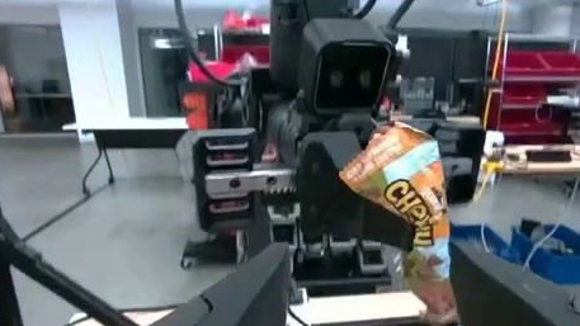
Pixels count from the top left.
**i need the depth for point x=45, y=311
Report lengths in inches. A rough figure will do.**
Approx. 91 in.

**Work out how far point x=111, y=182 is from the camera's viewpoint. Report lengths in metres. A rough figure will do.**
Approx. 4.88 m.

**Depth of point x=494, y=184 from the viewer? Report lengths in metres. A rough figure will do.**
Approx. 4.23 m.

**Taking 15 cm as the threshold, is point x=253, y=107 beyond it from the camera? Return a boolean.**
True

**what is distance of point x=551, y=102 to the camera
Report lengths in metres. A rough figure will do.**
Approx. 4.08 m.

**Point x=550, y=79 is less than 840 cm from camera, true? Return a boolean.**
True

